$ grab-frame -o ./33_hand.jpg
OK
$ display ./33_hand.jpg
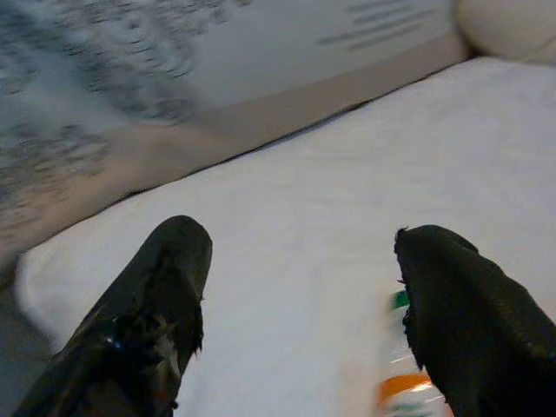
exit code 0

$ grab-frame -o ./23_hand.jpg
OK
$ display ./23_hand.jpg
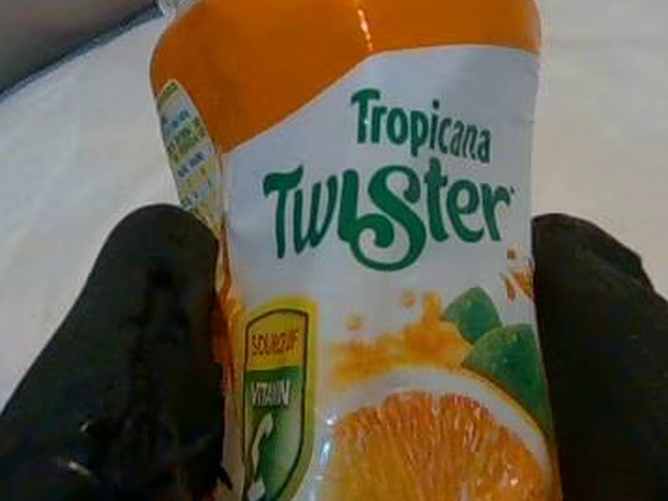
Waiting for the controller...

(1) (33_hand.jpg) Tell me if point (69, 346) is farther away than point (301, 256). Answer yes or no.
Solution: no
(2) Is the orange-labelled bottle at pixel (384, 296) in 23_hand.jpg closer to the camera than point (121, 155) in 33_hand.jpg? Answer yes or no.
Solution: yes
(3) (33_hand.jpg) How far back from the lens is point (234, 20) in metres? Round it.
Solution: 0.49 metres
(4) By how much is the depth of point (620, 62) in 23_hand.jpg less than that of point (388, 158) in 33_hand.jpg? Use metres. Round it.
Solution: 0.21 metres
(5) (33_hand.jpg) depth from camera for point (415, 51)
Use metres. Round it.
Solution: 0.79 metres
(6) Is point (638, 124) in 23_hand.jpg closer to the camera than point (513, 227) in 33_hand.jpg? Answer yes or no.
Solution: yes
